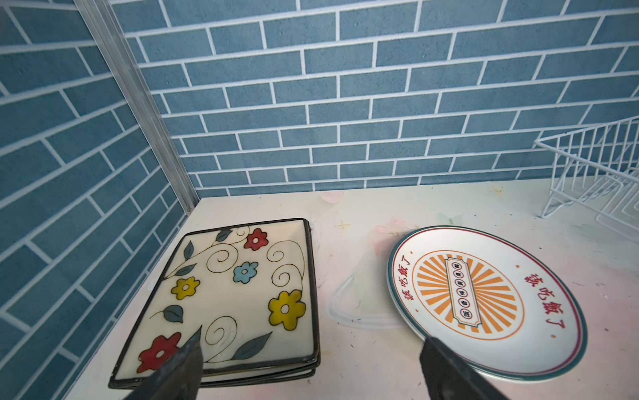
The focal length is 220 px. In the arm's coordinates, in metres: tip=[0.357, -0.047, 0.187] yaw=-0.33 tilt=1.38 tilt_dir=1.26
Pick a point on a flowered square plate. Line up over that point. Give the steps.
Flowered square plate: at (236, 284)
Where the gripper would land: below the picture
Error right in the picture ≈ -0.122 m
Error up in the picture ≈ 0.157 m
Picture right, in the arm's axes = (cos(yaw), sin(yaw)) = (cos(-0.33), sin(-0.33)) = (0.946, -0.324)
Picture up, in the arm's axes = (-sin(yaw), cos(yaw)) = (0.324, 0.946)
Move = error right × picture right + error up × picture up = -0.122 × (0.946, -0.324) + 0.157 × (0.324, 0.946) = (-0.065, 0.188) m
Goal = tip + move = (0.357, -0.047) + (-0.065, 0.188) = (0.292, 0.141) m
Length of the move = √((-0.065)² + 0.188²) = 0.199 m
Lined up to begin with (within 0.02 m)? 0.199 ≥ 0.02, so no
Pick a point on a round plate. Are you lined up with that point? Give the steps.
Round plate: at (476, 293)
Where the gripper would land: below the picture
Error right in the picture ≈ 0.204 m
Error up in the picture ≈ 0.127 m
Picture right, in the arm's axes = (cos(yaw), sin(yaw)) = (cos(-0.33), sin(-0.33)) = (0.946, -0.324)
Picture up, in the arm's axes = (-sin(yaw), cos(yaw)) = (0.324, 0.946)
Move = error right × picture right + error up × picture up = 0.204 × (0.946, -0.324) + 0.127 × (0.324, 0.946) = (0.234, 0.054) m
Goal = tip + move = (0.357, -0.047) + (0.234, 0.054) = (0.591, 0.007) m
Length of the move = √(0.234² + 0.054²) = 0.240 m
Lined up (within 0.02 m)? 0.240 ≥ 0.02, so no
